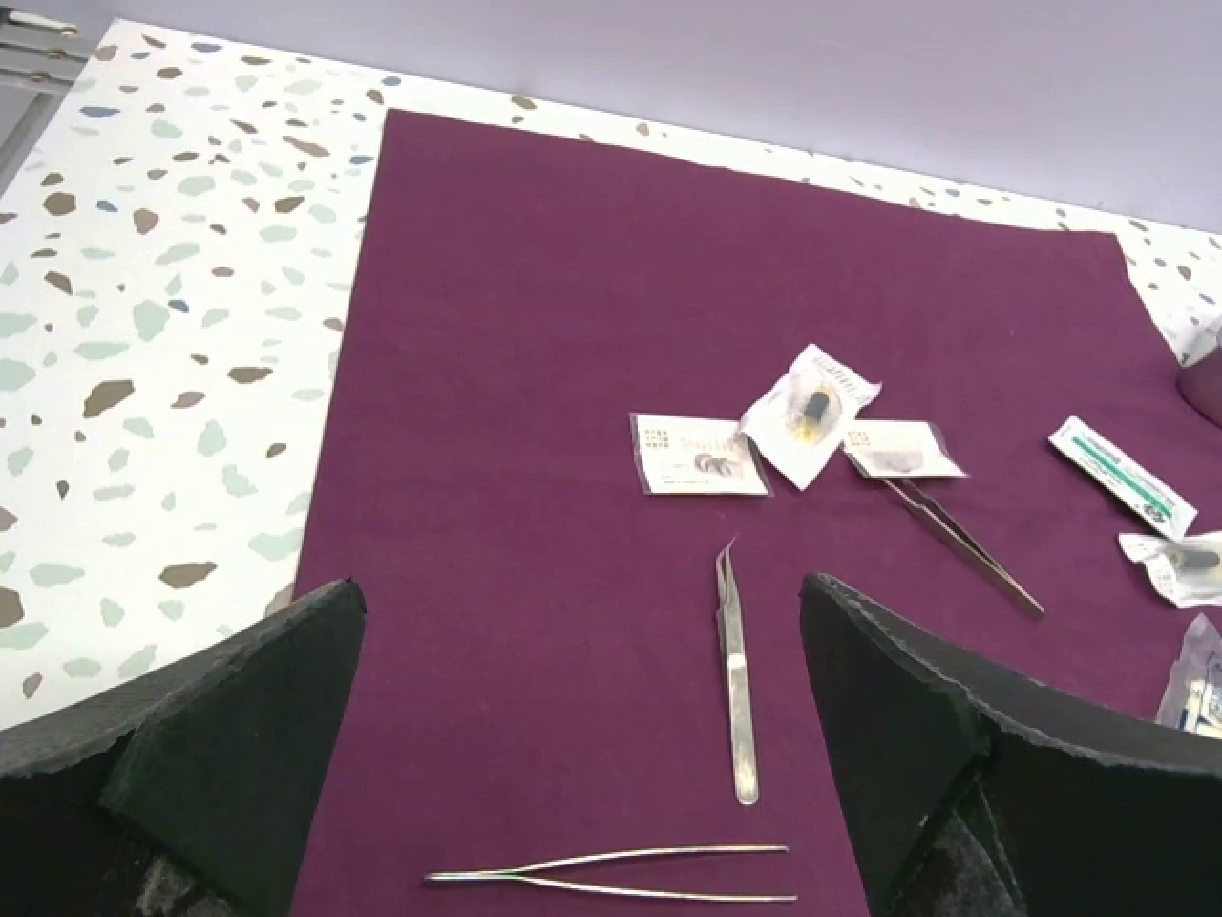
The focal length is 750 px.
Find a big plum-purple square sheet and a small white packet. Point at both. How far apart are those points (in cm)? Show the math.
Big plum-purple square sheet: pixel (554, 285), depth ≈ 44.2 cm
Small white packet: pixel (799, 421), depth ≈ 41.8 cm
Gap across the image ≈ 16.2 cm
Depth gap = 44.2 - 41.8 = 2.4 cm
Distance = √(gap across the image² + depth gap²) = √(16.2² + 2.4²) = 16.4 cm
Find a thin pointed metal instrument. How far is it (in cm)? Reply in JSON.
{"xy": [520, 874], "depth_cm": 25.6}
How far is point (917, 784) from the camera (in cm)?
9.3
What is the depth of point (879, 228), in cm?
57.6
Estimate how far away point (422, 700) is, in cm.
28.3
